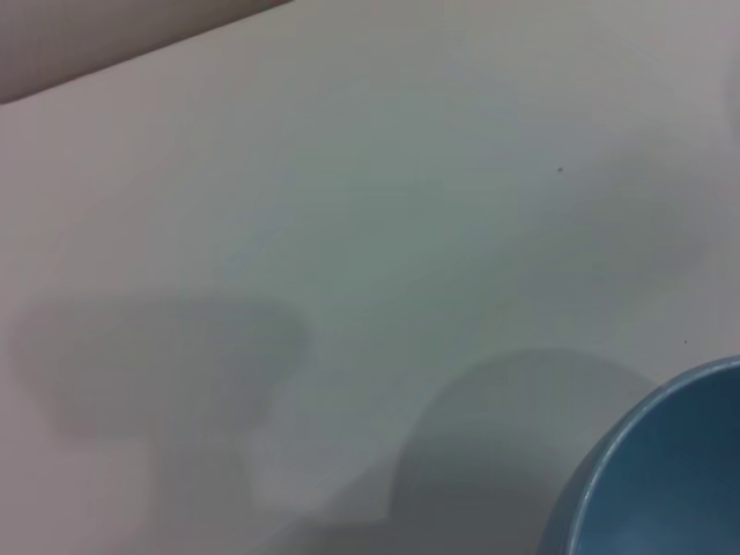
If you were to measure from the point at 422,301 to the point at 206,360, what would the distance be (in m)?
0.09

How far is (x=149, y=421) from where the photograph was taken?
10.13 inches

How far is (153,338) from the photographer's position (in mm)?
271

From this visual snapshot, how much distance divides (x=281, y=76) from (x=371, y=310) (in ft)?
0.42

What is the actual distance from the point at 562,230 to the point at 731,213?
93 millimetres

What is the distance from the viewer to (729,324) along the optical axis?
322 mm

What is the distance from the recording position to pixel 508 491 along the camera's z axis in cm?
27.0

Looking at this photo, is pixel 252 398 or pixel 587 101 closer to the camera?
pixel 252 398

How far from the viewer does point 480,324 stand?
29.9 cm

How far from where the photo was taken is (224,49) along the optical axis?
0.34 m

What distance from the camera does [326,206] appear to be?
31.2 centimetres

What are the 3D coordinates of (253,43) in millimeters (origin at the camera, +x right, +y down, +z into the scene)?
(-53, -116, 347)

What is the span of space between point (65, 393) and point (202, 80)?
0.515ft

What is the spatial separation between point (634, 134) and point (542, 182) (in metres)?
0.06

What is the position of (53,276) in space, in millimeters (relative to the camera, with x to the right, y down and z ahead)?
(-120, -1, 275)

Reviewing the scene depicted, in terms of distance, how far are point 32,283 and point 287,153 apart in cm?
12.0

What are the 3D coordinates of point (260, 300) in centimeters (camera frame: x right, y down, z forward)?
(-4.1, 0.8, 28.6)

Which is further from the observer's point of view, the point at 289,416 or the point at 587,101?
the point at 587,101

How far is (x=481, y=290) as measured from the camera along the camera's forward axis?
307 millimetres

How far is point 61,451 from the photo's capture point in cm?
24.8
